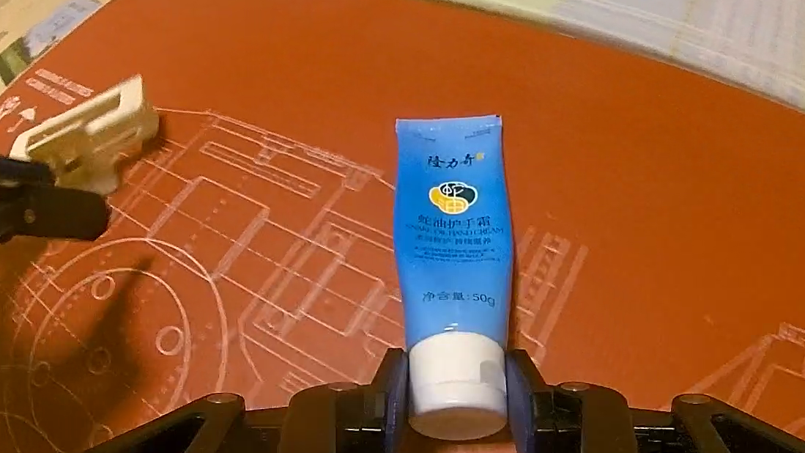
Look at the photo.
If a robot mixed up left and right and fetched what it thought was the right one of the tube and the white clip in this image, which would it bring, the tube or the white clip?
=> The white clip.
If the photo is trimmed a little at a time from the bottom, which of the tube or the white clip gets cut off first?
=> The tube.
If every pixel's x is replaced by the image width minus x, which side of the tube does the white clip land on, right or left?
=> Right.
